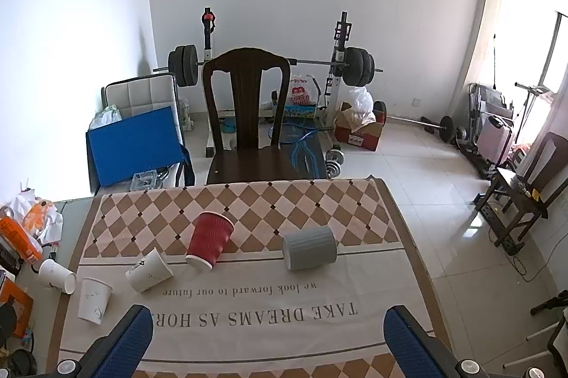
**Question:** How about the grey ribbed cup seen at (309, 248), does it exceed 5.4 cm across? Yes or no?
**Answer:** Yes

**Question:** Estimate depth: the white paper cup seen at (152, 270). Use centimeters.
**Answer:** Close to 53.2 cm.

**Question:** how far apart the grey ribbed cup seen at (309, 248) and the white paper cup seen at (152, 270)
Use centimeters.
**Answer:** Roughly 32.6 cm in a straight line.

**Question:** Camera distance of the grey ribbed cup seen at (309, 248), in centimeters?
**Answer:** 55.9 cm, roughly.

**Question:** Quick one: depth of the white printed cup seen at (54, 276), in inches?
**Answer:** That's 19.8 in.

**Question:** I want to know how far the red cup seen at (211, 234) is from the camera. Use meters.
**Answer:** Estimated at 0.582 m.

